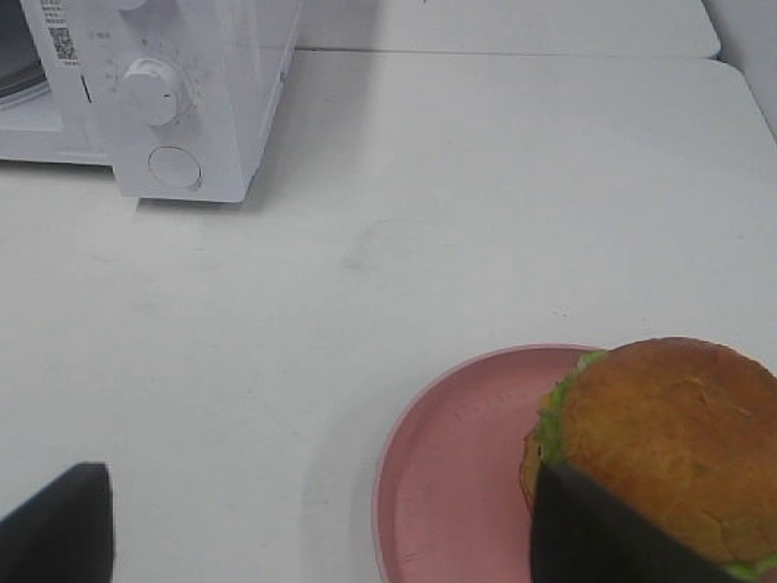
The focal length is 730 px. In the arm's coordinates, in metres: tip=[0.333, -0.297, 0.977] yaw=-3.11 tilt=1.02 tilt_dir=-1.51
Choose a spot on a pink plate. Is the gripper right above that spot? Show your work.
Pink plate: at (456, 513)
Spot straight below the gripper: below the image
Gap right in the image ~ 0.064 m
Gap up in the image ~ 0.103 m
Image right, in the arm's axes = (cos(yaw), sin(yaw)) = (cos(-3.11), sin(-3.11)) = (-1.000, -0.032)
Image up, in the arm's axes = (-sin(yaw), cos(yaw)) = (0.032, -1.000)
Move = gap right * image right + gap up * image up = 0.064 * (-1.000, -0.032) + 0.103 * (0.032, -1.000) = (-0.061, -0.105) m
New position = tip + move = (0.333, -0.297) + (-0.061, -0.105) = (0.272, -0.402) m
Length of the move = sqrt((-0.061)**2 + (-0.105)**2) = 0.121 m
Lined up (within 0.02 m)? 0.121 >= 0.02, so no
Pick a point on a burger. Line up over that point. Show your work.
Burger: at (676, 447)
Spot straight below the gripper: below the image
Gap right in the image ~ 0.135 m
Gap up in the image ~ 0.086 m
Image right, in the arm's axes = (cos(yaw), sin(yaw)) = (cos(-3.11), sin(-3.11)) = (-1.000, -0.032)
Image up, in the arm's axes = (-sin(yaw), cos(yaw)) = (0.032, -1.000)
Move = gap right * image right + gap up * image up = 0.135 * (-1.000, -0.032) + 0.086 * (0.032, -1.000) = (-0.132, -0.090) m
New position = tip + move = (0.333, -0.297) + (-0.132, -0.090) = (0.201, -0.387) m
Length of the move = sqrt((-0.132)**2 + (-0.090)**2) = 0.160 m
Already lined up (within 0.02 m)? 0.160 >= 0.02, so no
